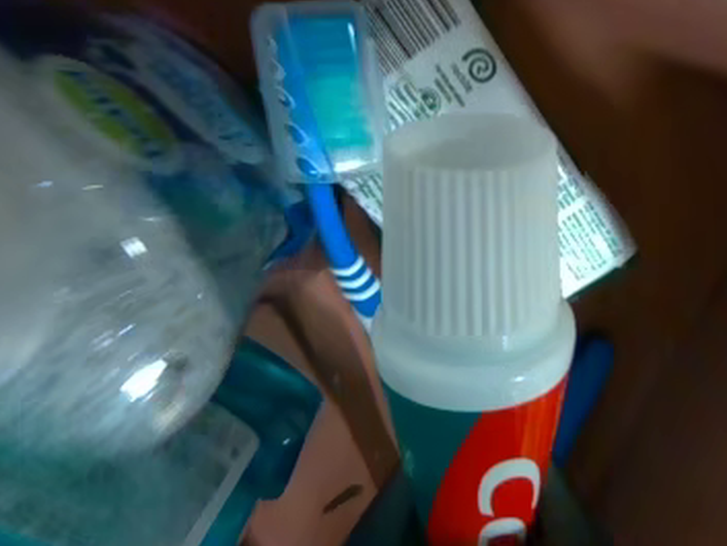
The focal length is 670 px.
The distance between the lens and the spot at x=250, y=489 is 16.1cm.
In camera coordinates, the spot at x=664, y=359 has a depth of 18.6cm.
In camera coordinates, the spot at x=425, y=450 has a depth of 6.5cm.
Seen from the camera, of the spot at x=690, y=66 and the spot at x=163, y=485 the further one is the spot at x=690, y=66.
